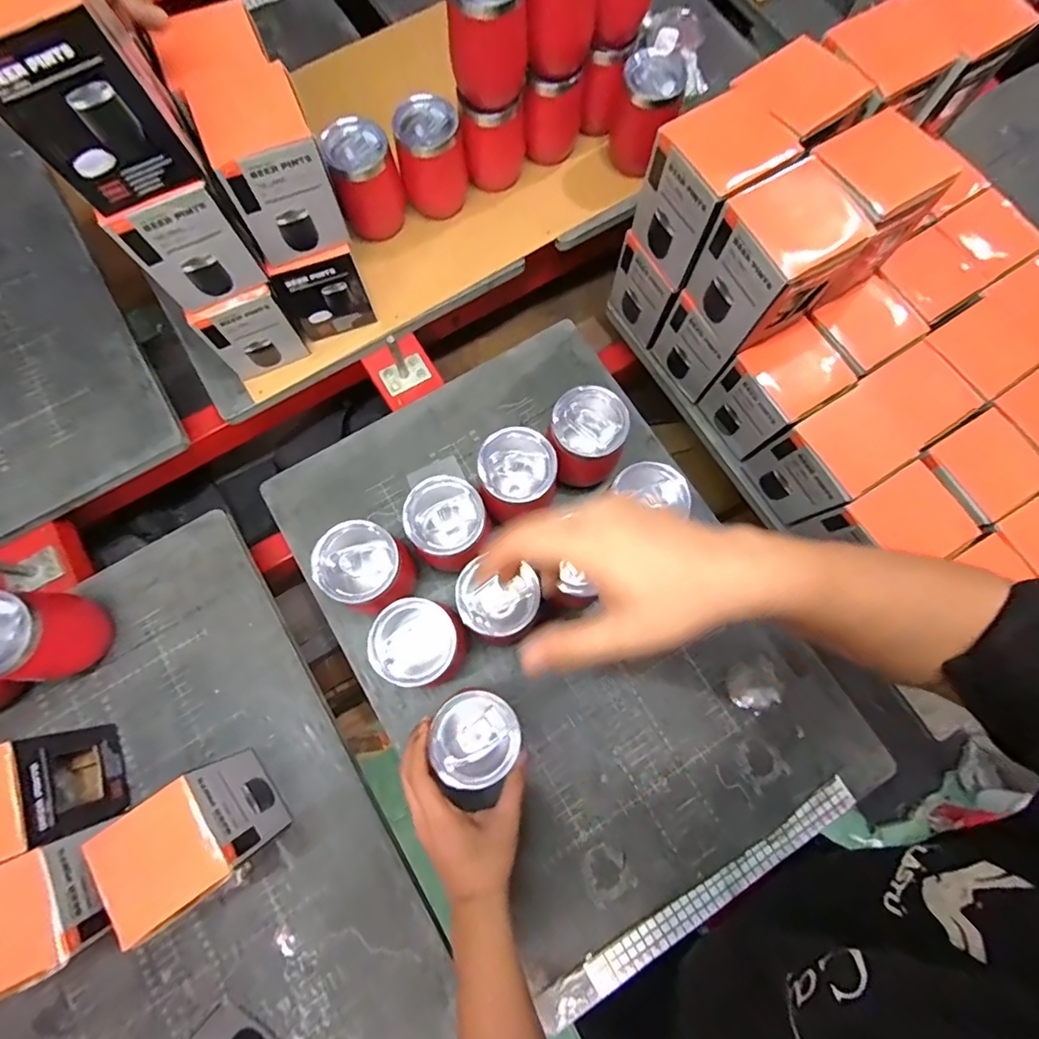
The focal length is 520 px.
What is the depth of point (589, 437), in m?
0.543
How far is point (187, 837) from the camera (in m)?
0.428
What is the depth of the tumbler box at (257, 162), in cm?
49.6
